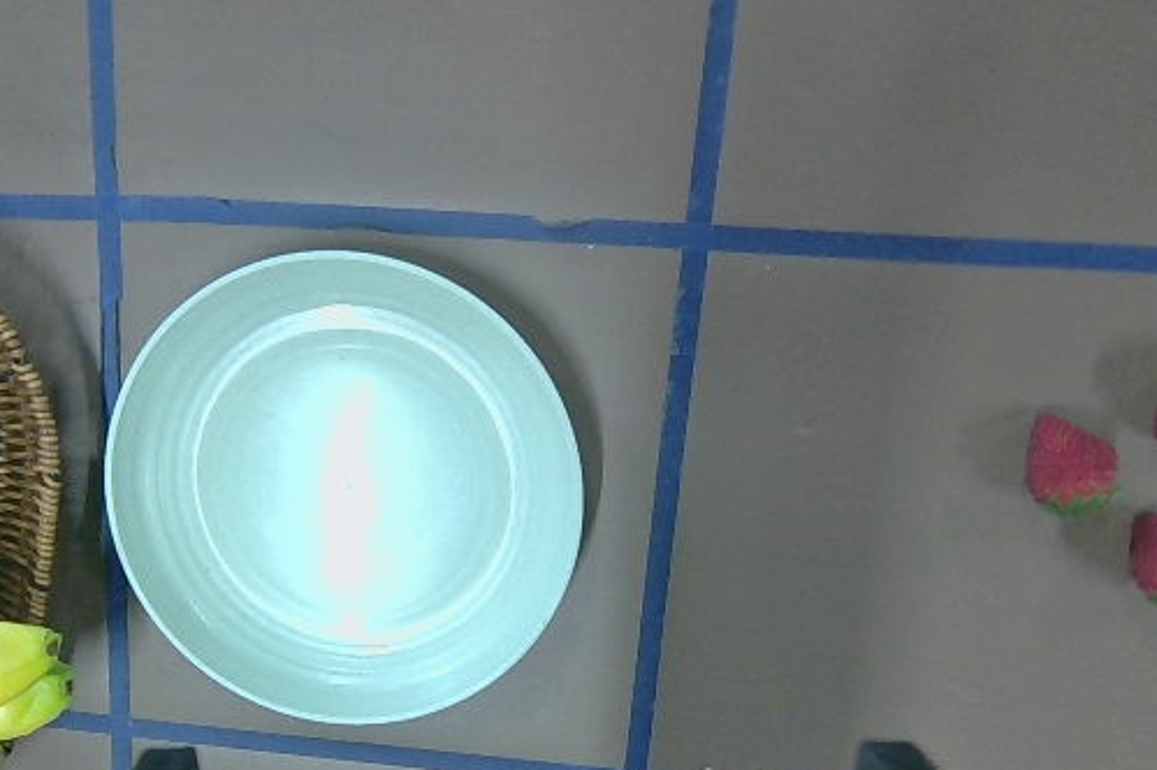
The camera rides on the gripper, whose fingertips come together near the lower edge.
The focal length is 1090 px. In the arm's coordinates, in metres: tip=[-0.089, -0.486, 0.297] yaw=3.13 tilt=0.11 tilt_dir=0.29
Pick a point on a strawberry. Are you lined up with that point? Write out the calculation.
Strawberry: at (1070, 462)
Where the gripper would land: (566, 437)
Offset right in the image ≈ 0.186 m
Offset up in the image ≈ -0.009 m
Image right, in the arm's axes = (cos(yaw), sin(yaw)) = (cos(3.13), sin(3.13)) = (-1.000, 0.012)
Image up, in the arm's axes = (-sin(yaw), cos(yaw)) = (-0.012, -1.000)
Move = offset right × image right + offset up × image up = 0.186 × (-1.000, 0.012) + (-0.009) × (-0.012, -1.000) = (-0.186, 0.011) m
Target = tip + move = (-0.089, -0.486) + (-0.186, 0.011) = (-0.275, -0.475) m
Distance to move = √((-0.186)² + 0.011²) = 0.186 m
Lined up (within 0.02 m)? 0.186 ≥ 0.02, so no
